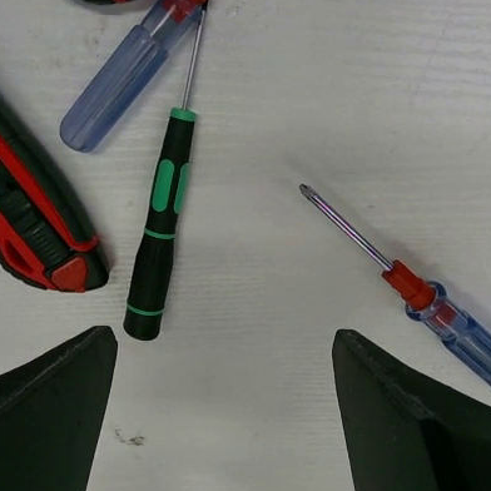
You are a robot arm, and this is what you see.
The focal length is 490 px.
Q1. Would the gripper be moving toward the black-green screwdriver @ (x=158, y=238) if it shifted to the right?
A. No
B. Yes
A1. A.

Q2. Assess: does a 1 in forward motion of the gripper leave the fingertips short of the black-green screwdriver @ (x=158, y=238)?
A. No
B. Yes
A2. B.

